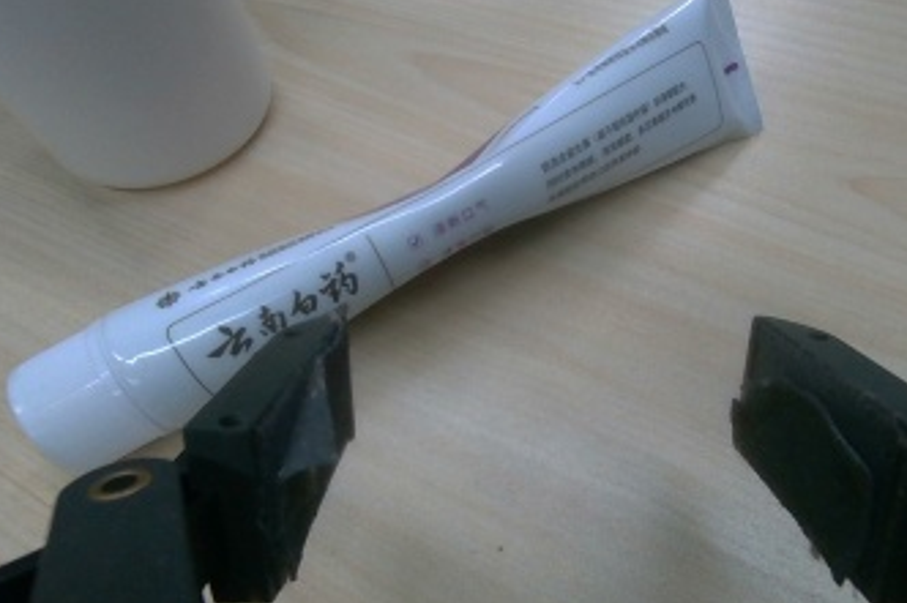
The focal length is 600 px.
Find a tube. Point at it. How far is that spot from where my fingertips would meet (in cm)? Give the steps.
Where the fingertips would meet: pixel (537, 345), depth ~ 11.2 cm
Tube: pixel (392, 252), depth ~ 12.9 cm
Ahead = object depth - fingertip depth = 12.9 - 11.2 = 1.7 cm
Right of the fingertips ~ -3.0 cm
Down from the fingertips ~ -1.9 cm
Straight-line distance = sqrt(ahead**2 + right**2 + down**2) = sqrt(1.7**2 + (-3.0)**2 + (-1.9)**2) = 3.9 cm
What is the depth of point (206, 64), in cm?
16.2
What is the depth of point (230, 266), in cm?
12.7
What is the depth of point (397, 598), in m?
0.117
